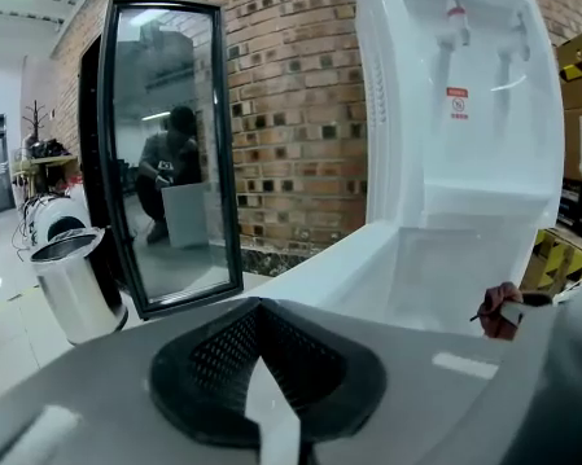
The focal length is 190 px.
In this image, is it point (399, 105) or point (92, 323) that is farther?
point (92, 323)

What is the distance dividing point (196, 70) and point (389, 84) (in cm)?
55.4

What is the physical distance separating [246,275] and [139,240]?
18.63 inches

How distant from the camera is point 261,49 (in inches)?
20.42

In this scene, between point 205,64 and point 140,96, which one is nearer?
point 140,96

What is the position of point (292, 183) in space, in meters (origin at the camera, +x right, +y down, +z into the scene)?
(0.007, -0.176, 0.689)

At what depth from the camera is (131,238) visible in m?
0.45

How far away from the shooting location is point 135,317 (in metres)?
0.54

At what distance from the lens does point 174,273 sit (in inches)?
22.77

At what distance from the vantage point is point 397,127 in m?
0.21

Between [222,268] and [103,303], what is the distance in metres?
0.42

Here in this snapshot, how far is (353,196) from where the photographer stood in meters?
0.65

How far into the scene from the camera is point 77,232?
0.45 meters

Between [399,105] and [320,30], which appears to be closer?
[399,105]

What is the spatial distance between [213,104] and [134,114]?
23.8cm

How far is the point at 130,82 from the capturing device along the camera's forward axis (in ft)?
1.05

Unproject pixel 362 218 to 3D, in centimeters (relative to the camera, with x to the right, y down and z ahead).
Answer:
(24.5, -4.5, 66.7)

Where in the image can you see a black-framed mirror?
(169, 144)
